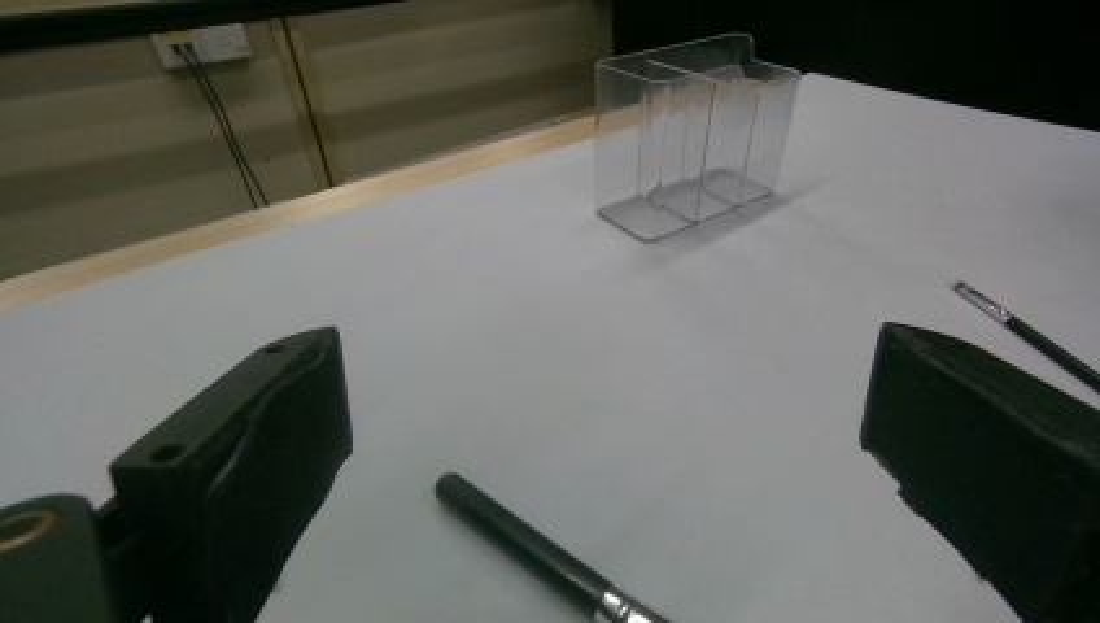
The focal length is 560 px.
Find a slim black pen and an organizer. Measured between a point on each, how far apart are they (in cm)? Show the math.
Slim black pen: pixel (1028, 336), depth ~ 27.2 cm
Organizer: pixel (693, 102), depth ~ 31.8 cm
Offset in the image plane ~ 20.0 cm
Depth offset = 31.8 - 27.2 = 4.6 cm
Total distance = sqrt(offset in the image plane**2 + depth offset**2) = sqrt(20.0**2 + 4.6**2) = 20.5 cm
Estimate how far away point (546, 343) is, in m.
0.285
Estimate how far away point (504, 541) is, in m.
0.190
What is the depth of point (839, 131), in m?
0.505
